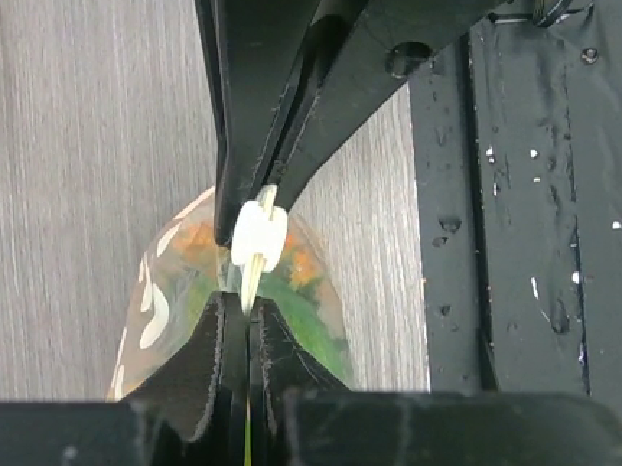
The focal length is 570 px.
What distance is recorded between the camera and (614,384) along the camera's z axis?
0.385m

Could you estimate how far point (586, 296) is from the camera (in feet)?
1.270

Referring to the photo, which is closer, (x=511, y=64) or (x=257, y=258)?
(x=257, y=258)

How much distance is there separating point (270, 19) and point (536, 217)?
333mm

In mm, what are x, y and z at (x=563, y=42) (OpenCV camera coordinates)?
(168, -127, 394)

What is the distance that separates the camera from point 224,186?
0.141 m

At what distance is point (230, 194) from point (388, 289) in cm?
26.1

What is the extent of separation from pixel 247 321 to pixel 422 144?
302 millimetres

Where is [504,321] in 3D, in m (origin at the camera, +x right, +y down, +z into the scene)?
(0.127, 0.059, 0.387)

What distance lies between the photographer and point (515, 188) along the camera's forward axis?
39.1 cm

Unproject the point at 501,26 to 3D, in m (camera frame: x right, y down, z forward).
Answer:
(0.128, -0.139, 0.395)

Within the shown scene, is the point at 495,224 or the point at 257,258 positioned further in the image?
the point at 495,224

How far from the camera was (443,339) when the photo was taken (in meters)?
0.400

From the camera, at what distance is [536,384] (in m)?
0.386

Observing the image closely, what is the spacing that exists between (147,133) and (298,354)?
1.045 feet

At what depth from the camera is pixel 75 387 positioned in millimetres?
377

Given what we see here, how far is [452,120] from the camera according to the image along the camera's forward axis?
400 mm

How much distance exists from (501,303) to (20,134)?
350 mm

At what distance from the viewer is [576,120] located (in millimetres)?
392

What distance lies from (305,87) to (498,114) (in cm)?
30.6
